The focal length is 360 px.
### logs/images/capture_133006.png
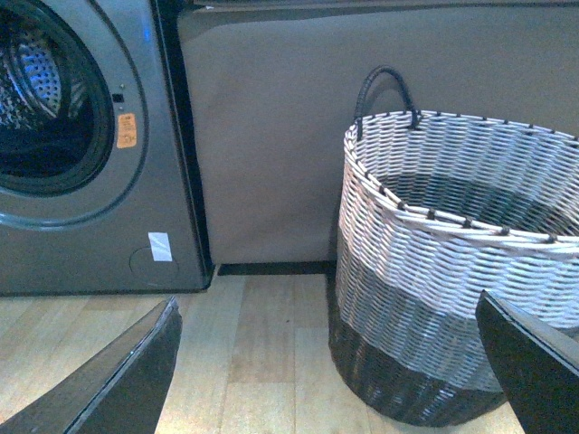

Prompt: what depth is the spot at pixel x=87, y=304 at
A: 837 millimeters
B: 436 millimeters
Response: A

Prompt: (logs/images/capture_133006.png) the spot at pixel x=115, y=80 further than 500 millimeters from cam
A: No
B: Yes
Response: B

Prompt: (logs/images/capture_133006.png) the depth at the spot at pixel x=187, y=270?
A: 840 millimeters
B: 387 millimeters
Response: A

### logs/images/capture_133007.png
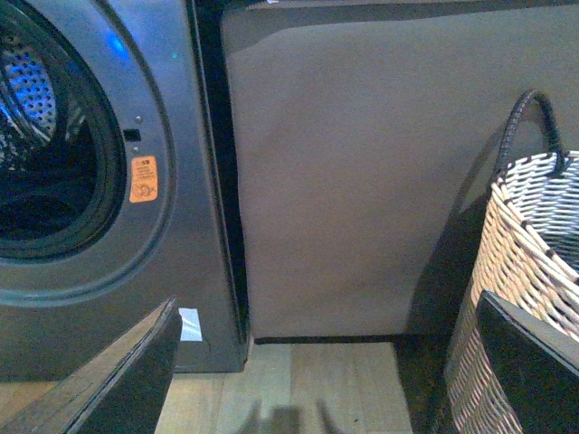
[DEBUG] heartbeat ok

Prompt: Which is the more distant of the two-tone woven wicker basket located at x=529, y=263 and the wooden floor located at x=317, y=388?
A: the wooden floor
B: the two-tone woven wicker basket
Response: A

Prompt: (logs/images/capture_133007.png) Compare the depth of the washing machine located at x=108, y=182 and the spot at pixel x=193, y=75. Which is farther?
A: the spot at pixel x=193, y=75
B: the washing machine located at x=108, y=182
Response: B

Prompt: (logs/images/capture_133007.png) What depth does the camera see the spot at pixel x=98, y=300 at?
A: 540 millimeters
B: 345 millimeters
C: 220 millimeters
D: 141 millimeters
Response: A

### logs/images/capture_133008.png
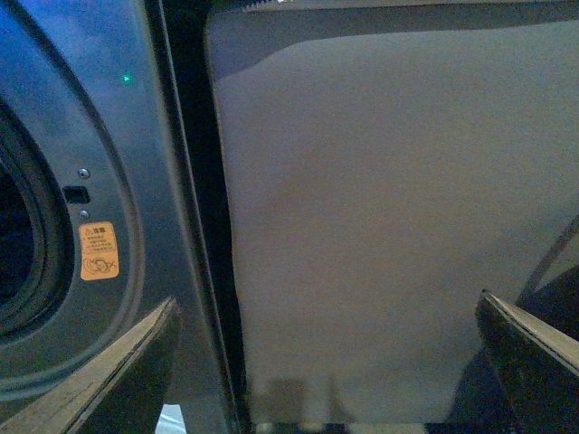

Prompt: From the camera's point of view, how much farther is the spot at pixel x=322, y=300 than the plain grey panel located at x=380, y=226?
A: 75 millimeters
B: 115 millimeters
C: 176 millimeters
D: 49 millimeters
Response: D

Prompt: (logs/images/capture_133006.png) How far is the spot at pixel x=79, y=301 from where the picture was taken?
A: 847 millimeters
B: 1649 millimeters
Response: A

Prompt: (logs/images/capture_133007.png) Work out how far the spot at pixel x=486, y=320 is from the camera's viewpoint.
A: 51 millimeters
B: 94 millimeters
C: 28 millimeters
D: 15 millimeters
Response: B

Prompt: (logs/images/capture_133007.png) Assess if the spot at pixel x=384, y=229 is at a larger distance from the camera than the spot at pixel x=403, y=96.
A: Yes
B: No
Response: A

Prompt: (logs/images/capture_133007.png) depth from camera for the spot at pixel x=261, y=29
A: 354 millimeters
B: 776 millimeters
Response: A

